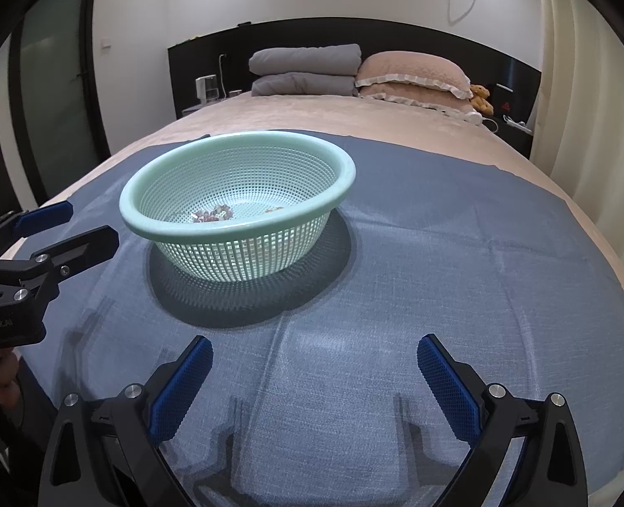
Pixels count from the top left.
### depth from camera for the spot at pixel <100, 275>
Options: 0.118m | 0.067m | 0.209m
0.209m

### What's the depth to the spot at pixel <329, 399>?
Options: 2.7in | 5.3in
5.3in

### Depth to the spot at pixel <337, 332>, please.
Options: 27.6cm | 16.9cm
16.9cm

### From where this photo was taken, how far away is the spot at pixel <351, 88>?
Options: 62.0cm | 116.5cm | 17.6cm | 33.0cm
116.5cm

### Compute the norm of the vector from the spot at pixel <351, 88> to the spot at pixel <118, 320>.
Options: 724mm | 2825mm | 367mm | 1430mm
1430mm

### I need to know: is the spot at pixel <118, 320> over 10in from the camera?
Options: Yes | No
No

